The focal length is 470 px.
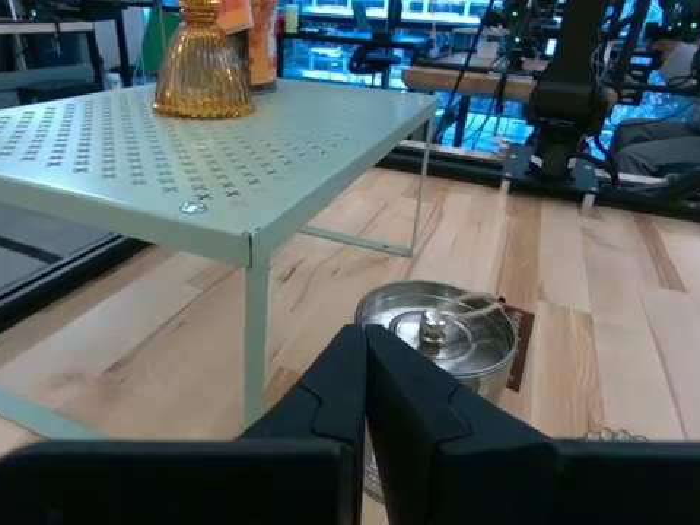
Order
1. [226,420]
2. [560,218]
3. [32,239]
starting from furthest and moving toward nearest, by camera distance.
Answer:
[32,239], [560,218], [226,420]

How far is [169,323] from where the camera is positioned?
0.349 metres

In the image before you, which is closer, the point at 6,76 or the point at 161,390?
the point at 161,390

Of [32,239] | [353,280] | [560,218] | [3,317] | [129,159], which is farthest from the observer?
[32,239]

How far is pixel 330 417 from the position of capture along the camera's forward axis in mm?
63

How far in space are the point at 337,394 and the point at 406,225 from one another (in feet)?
1.582

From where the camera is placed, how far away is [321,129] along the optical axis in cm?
28.3

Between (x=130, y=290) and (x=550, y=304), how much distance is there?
1.173 ft

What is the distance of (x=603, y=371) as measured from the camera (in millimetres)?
344

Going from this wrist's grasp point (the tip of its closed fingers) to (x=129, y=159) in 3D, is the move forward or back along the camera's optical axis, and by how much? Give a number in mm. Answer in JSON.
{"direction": "forward", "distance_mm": 96}

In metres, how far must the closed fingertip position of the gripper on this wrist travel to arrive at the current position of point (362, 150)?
0.155

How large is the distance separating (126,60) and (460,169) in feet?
11.144

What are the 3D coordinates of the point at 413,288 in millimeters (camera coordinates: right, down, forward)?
(33, 14, 254)

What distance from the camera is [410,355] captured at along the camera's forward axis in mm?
88

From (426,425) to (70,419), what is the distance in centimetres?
27.2

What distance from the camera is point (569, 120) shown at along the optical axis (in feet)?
2.042

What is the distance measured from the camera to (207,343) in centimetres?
33.2

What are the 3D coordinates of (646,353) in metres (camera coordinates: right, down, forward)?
(0.223, 0.069, 0.367)

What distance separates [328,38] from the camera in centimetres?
350.2

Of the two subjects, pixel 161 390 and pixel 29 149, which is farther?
pixel 161 390

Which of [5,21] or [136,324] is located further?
[5,21]

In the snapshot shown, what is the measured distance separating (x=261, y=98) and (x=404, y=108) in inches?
4.29

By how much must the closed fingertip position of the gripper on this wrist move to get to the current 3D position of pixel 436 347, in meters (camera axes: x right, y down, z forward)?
(0.035, 0.018, 0.102)

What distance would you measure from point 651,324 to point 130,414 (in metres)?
0.403

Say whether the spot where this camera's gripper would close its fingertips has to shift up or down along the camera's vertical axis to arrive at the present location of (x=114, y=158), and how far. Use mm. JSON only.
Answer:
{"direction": "up", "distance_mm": 67}

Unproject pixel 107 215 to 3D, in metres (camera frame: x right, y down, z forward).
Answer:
(-0.083, -0.016, 0.157)

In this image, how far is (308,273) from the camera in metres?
0.432
